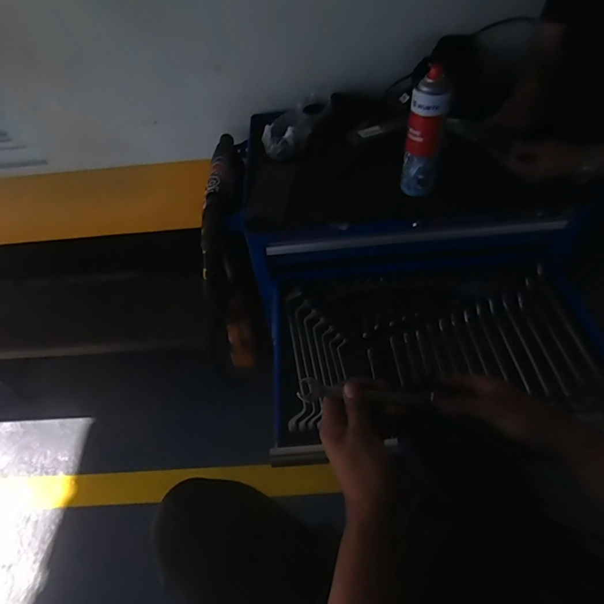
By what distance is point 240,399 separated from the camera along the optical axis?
5.370ft

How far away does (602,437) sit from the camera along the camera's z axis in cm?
40.3

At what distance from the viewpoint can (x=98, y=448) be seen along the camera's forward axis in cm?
151.6

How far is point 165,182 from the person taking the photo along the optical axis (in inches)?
49.06

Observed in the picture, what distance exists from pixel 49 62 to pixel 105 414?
120.0 centimetres

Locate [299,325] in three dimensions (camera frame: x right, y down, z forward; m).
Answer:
(-0.005, 0.048, 0.798)

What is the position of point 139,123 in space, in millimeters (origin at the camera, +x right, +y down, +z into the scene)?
(-457, -504, 1103)

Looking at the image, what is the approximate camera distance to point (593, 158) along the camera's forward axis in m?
0.732

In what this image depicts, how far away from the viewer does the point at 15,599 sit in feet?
3.914

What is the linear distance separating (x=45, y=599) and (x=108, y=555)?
209mm

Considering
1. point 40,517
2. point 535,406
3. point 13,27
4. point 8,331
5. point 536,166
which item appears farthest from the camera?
point 8,331

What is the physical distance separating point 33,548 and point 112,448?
37.0 cm

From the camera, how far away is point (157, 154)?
115.9 centimetres

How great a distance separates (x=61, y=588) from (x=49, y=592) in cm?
4.8

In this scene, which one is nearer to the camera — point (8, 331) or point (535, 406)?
point (535, 406)

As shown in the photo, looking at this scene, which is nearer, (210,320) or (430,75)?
(430,75)

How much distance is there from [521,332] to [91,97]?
118.8 centimetres

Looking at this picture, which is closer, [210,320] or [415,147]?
[415,147]

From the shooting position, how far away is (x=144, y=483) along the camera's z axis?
1.356m

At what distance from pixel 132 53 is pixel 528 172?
3.190 ft

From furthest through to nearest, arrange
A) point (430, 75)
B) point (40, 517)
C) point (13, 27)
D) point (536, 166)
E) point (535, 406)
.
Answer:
point (40, 517), point (13, 27), point (536, 166), point (430, 75), point (535, 406)

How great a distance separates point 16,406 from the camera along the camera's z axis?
1.586m

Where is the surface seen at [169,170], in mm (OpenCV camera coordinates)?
(-415, -411, 1223)
